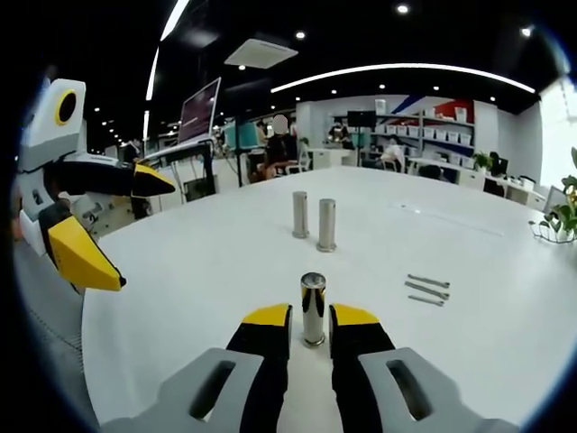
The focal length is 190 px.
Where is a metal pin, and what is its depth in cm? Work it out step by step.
Pixel: (327, 207)
Edge pixels: (326, 198), (326, 252)
Size in the image = 252 − 198 = 54 px
Real size ≈ 6.7 cm
Distance from the camera = focal length × real size / size in the image = 190 × 6.7 / 54 = 23.6 cm
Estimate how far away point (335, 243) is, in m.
0.257
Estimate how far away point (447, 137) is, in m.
3.292
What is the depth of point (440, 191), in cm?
54.8
